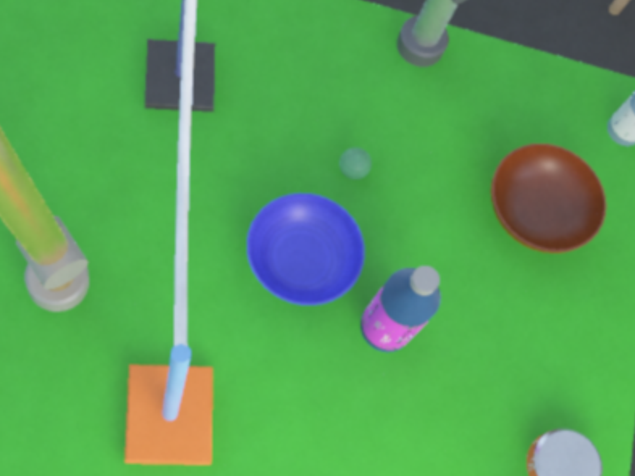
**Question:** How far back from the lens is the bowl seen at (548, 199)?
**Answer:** Approx. 1.44 metres.

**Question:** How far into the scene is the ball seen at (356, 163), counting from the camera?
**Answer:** Approx. 1.37 metres.

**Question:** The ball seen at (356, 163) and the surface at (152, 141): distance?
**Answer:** Approx. 0.27 metres.

